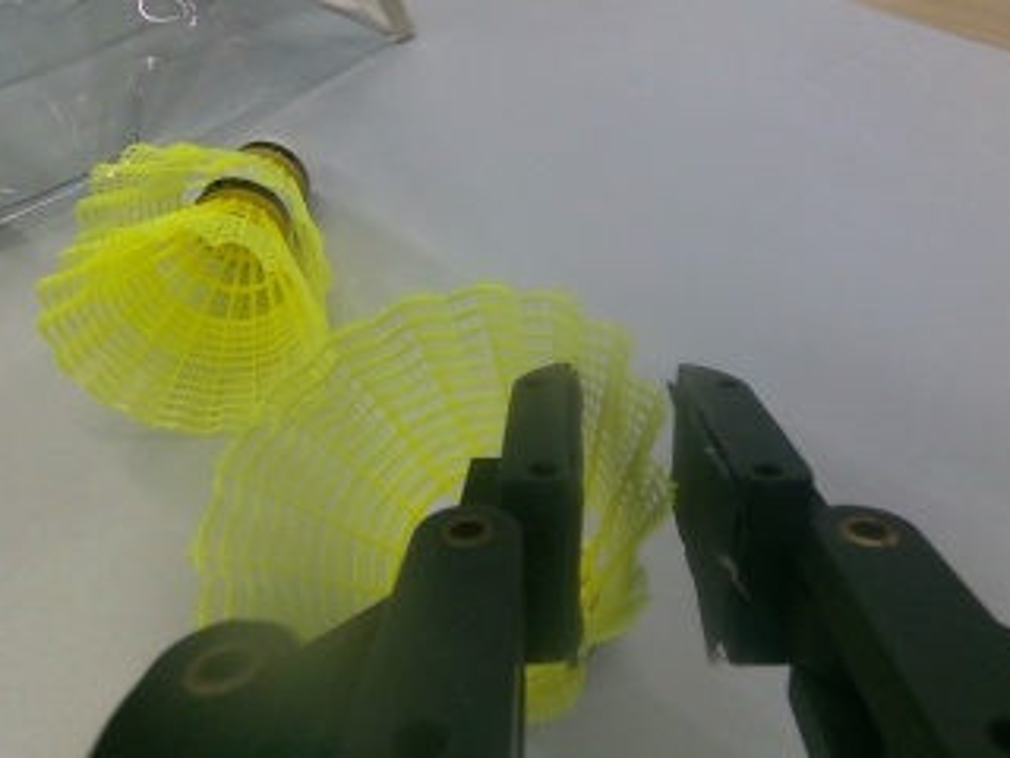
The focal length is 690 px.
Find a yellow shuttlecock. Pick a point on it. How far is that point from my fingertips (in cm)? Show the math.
Where the fingertips would meet: at (618, 418), depth ≈ 11.2 cm
Yellow shuttlecock: at (181, 298), depth ≈ 19.3 cm
Forward = object depth − fingertip depth = 19.3 − 11.2 = 8.1 cm
Right of the fingertips ≈ -11.7 cm
Down from the fingertips ≈ -2.9 cm
Distance = √(forward² + right² + down²) = √(8.1² + (-11.7)² + (-2.9)²) = 14.5 cm
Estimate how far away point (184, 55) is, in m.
0.315
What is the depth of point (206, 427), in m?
0.185
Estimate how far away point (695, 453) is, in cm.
8.8
